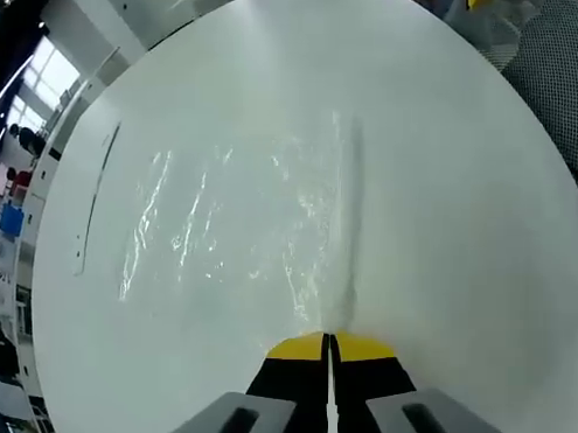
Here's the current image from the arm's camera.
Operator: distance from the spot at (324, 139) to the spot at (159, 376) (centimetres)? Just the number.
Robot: 25.7
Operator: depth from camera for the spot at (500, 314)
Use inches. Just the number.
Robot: 3.9
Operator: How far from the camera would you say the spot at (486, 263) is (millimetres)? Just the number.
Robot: 115
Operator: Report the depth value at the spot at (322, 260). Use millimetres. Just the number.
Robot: 156
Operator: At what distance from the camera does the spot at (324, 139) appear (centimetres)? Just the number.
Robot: 19.1
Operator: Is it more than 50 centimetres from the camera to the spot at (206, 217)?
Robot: no
